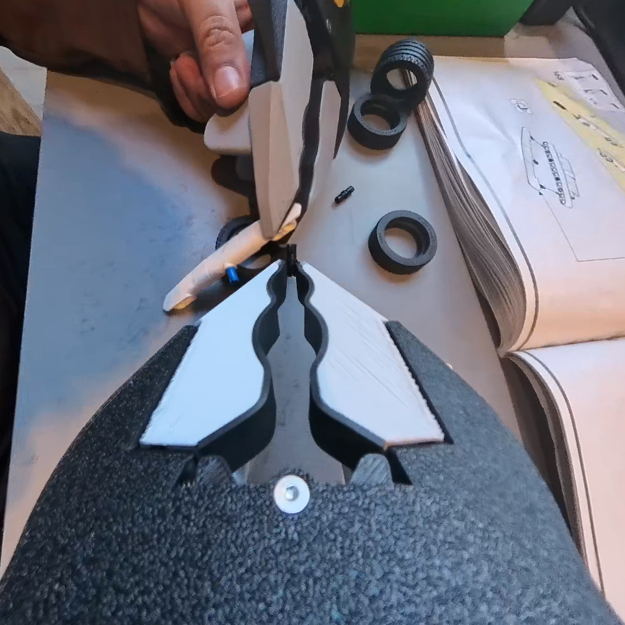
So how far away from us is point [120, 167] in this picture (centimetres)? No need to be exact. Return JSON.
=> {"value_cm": 20}
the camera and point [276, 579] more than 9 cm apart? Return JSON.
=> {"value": false}
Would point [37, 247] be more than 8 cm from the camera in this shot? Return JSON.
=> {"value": true}
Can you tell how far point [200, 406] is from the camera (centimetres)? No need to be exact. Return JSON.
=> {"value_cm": 7}
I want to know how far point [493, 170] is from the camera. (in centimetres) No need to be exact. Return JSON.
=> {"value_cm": 21}
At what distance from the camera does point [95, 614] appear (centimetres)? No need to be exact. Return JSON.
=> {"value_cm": 4}
